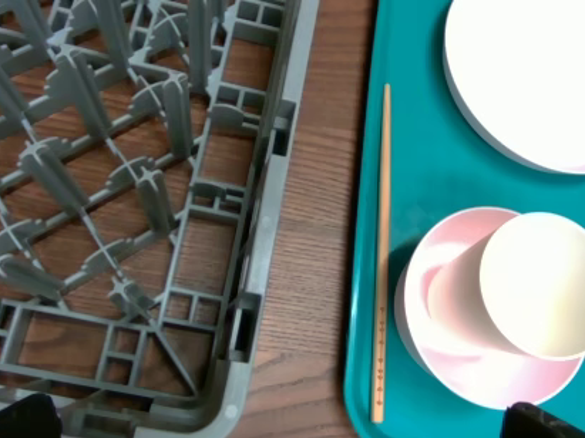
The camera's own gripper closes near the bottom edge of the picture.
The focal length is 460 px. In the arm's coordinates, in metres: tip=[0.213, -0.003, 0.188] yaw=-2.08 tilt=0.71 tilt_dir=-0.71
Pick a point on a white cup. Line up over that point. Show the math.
White cup: at (523, 299)
Where the gripper would land: (239, 393)
Error right in the picture ≈ 0.141 m
Error up in the picture ≈ 0.044 m
Picture right, in the arm's axes = (cos(yaw), sin(yaw)) = (cos(-2.08), sin(-2.08)) = (-0.487, -0.873)
Picture up, in the arm's axes = (-sin(yaw), cos(yaw)) = (0.873, -0.487)
Move = error right × picture right + error up × picture up = 0.141 × (-0.487, -0.873) + 0.044 × (0.873, -0.487) = (-0.030, -0.145) m
Goal = tip + move = (0.213, -0.003) + (-0.030, -0.145) = (0.183, -0.148) m
Length of the move = √((-0.030)² + (-0.145)²) = 0.148 m
Lined up before moving (within 0.02 m)? 0.148 ≥ 0.02, so no
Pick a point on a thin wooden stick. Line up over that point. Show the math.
Thin wooden stick: at (386, 114)
Where the gripper would land: (239, 393)
Error right in the picture ≈ 0.109 m
Error up in the picture ≈ 0.190 m
Picture right, in the arm's axes = (cos(yaw), sin(yaw)) = (cos(-2.08), sin(-2.08)) = (-0.487, -0.873)
Picture up, in the arm's axes = (-sin(yaw), cos(yaw)) = (0.873, -0.487)
Move = error right × picture right + error up × picture up = 0.109 × (-0.487, -0.873) + 0.190 × (0.873, -0.487) = (0.113, -0.188) m
Goal = tip + move = (0.213, -0.003) + (0.113, -0.188) = (0.326, -0.191) m
Length of the move = √(0.113² + (-0.188)²) = 0.219 m
Lined up before moving (within 0.02 m)? 0.219 ≥ 0.02, so no
